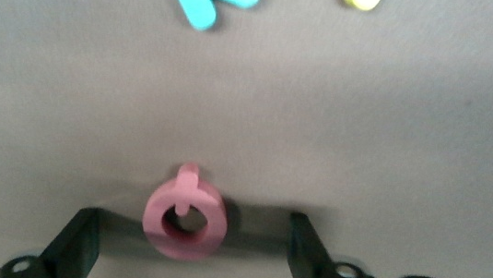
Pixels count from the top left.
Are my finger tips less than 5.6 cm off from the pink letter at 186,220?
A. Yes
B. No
A
